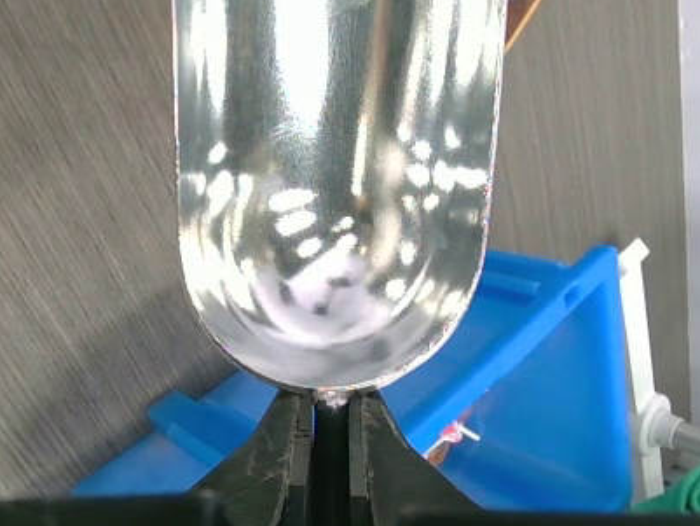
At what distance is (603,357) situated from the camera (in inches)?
12.10

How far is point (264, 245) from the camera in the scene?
121 millimetres

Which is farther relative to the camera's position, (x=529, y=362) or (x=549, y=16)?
(x=549, y=16)

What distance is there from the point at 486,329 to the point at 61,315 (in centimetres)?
16.0

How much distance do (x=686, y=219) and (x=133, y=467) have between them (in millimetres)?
528

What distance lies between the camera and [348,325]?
0.12 meters

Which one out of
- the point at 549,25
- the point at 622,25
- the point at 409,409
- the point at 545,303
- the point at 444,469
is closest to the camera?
the point at 409,409

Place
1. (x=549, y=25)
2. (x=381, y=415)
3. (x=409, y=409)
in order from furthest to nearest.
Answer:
(x=549, y=25) → (x=409, y=409) → (x=381, y=415)

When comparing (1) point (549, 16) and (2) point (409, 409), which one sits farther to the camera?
(1) point (549, 16)

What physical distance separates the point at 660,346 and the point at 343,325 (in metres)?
0.58

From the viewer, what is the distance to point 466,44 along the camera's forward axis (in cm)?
12.2

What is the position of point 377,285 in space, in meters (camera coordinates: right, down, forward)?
(0.005, 0.004, 0.123)

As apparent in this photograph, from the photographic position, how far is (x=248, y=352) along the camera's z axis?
0.12 metres

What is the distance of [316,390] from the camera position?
121 millimetres

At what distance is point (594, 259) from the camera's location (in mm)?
286

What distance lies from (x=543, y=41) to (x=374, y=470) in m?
0.38

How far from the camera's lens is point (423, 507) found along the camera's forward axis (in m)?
0.08

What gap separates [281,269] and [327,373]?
0.065 ft

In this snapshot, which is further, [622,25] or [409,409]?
[622,25]

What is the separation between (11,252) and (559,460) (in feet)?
0.94

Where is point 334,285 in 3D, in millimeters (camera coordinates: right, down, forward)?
(-3, 4, 122)

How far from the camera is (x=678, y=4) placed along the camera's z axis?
0.53m

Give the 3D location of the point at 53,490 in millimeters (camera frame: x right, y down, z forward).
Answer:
(-114, 87, 254)
